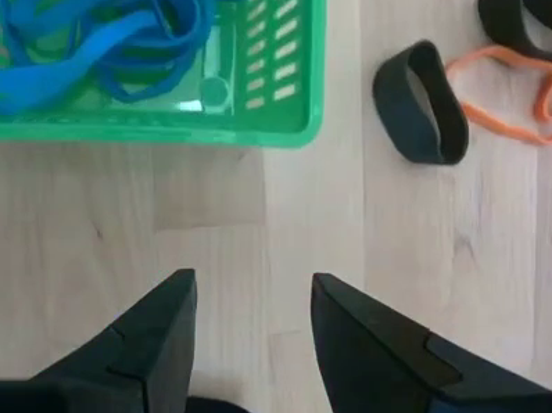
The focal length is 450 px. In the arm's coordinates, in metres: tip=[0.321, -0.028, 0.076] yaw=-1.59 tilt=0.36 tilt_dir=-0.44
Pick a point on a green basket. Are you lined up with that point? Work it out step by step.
Green basket: at (246, 99)
Spot straight below the gripper: (209, 248)
Gap right in the picture ≈ 0.013 m
Gap up in the picture ≈ 0.060 m
Picture right, in the arm's axes = (cos(yaw), sin(yaw)) = (cos(-1.59), sin(-1.59)) = (-0.019, -1.000)
Picture up, in the arm's axes = (-sin(yaw), cos(yaw)) = (1.000, -0.019)
Move = gap right * picture right + gap up * picture up = 0.013 * (-0.019, -1.000) + 0.060 * (1.000, -0.019) = (0.060, -0.014) m
New position = tip + move = (0.321, -0.028) + (0.060, -0.014) = (0.381, -0.042) m
Length of the move = sqrt(0.060^2 + (-0.014)^2) = 0.062 m
Lined up (within 0.02 m)? 0.062 >= 0.02, so no
